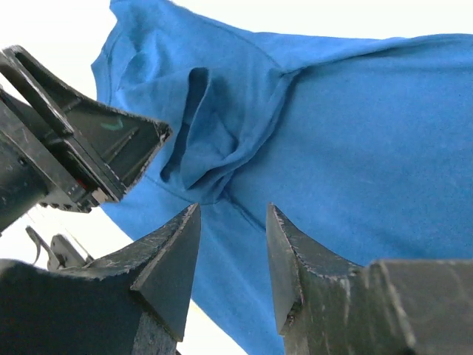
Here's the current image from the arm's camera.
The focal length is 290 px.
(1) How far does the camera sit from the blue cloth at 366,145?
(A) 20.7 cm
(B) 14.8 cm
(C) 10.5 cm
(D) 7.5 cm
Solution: (A) 20.7 cm
